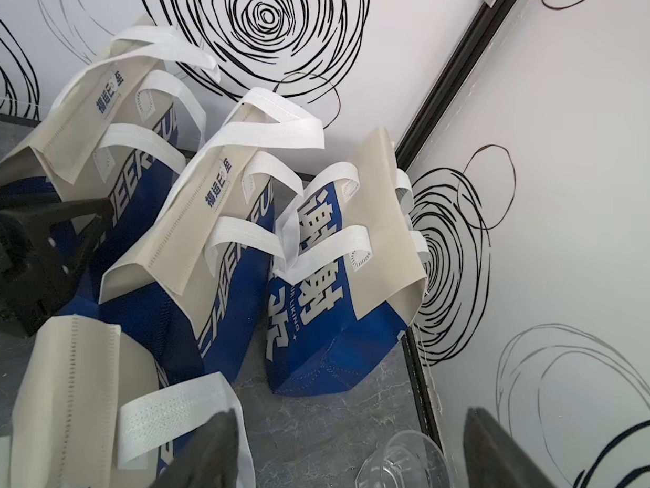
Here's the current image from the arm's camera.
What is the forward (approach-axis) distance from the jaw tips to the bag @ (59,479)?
approx. 3.1 cm
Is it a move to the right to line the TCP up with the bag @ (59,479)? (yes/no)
no
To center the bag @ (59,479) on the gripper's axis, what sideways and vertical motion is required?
left: 13.3 cm, down: 7.9 cm
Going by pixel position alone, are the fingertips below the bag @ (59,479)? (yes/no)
no
